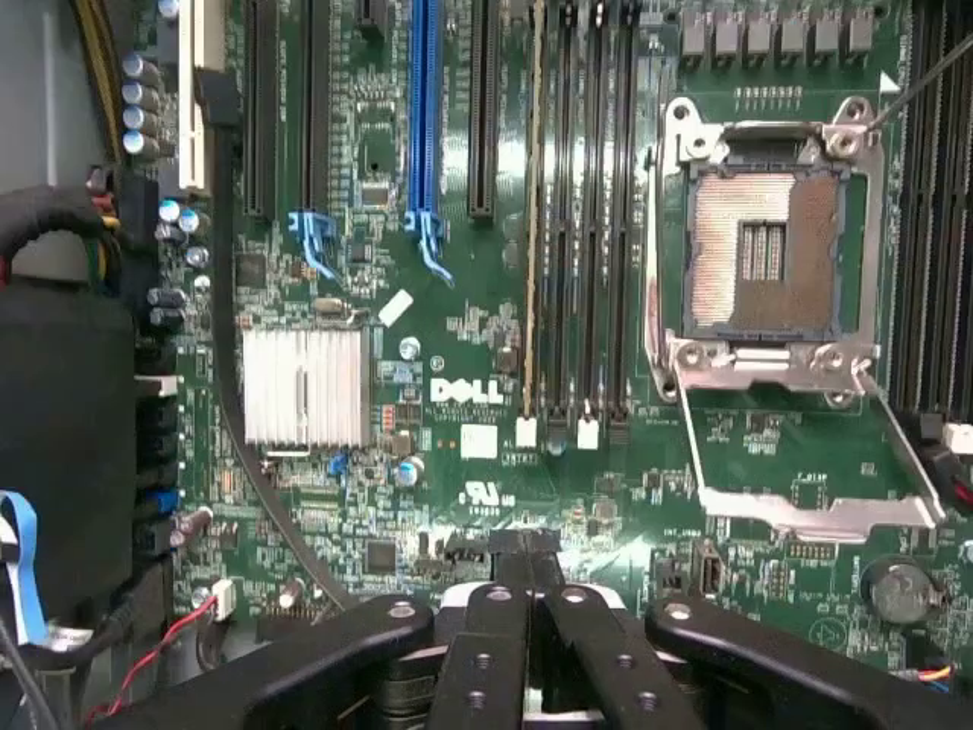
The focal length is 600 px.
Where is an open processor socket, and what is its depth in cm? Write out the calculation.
Pixel: (760, 253)
Opposite edges: (761, 339), (768, 170)
Size in the image = √((768 - 761)² + (339 - 170)²) = 169 px
Actual size ≈ 5.7 cm
Depth = focal length · actual size / size in the image = 600 · 5.7 / 169 = 20.2 cm
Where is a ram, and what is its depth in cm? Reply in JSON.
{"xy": [537, 213], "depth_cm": 20.8}
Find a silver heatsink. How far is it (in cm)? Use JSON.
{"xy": [306, 388], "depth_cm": 21.5}
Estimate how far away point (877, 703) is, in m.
0.076
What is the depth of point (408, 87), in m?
0.213
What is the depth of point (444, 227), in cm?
21.4
